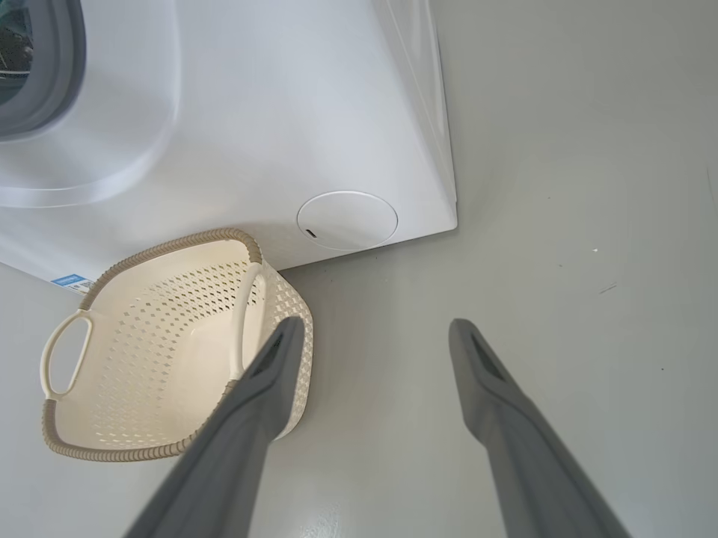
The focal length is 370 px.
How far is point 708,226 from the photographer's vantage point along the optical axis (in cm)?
30.3

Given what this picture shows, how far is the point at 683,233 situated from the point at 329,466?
0.397 meters

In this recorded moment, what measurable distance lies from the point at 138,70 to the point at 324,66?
0.135 metres

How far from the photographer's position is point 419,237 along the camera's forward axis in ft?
1.408

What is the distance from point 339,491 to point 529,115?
18.43 inches

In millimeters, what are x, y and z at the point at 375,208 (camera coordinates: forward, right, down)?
(360, 18, -60)

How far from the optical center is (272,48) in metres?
0.221

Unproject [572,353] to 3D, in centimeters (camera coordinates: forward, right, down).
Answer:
(31.1, 18.6, 7.3)

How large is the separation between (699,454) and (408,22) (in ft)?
1.278

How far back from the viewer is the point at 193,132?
28.0 centimetres

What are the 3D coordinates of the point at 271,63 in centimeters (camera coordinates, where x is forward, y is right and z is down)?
(22.9, -5.5, -13.1)

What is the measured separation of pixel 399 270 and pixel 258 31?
0.277m

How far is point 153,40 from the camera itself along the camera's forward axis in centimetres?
22.8

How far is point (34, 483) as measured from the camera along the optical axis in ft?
1.853

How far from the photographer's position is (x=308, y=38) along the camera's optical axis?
21.4 centimetres

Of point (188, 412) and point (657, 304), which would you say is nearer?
point (657, 304)

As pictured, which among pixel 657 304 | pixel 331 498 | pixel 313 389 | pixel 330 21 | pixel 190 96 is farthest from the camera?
pixel 313 389

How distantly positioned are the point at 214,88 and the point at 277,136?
55 mm

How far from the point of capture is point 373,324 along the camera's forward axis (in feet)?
1.346

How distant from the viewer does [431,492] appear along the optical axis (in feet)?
1.036

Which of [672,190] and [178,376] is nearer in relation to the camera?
[672,190]

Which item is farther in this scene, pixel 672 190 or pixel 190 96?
pixel 672 190

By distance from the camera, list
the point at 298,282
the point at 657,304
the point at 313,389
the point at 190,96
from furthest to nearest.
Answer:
the point at 298,282 → the point at 313,389 → the point at 657,304 → the point at 190,96
